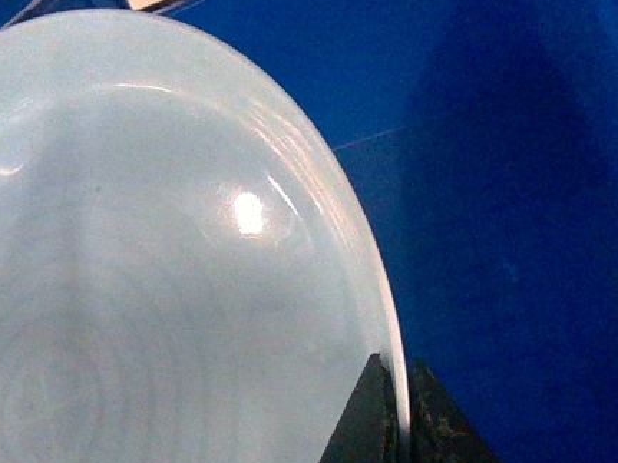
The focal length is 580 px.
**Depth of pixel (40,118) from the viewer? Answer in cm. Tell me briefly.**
Around 14.8 centimetres.

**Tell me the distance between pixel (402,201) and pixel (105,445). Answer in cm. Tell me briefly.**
About 31.7 centimetres apart.

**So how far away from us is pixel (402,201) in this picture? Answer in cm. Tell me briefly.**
About 41.6 centimetres from the camera.

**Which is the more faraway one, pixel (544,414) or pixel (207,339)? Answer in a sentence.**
Pixel (544,414) is deeper.

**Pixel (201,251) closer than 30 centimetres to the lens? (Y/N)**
Y

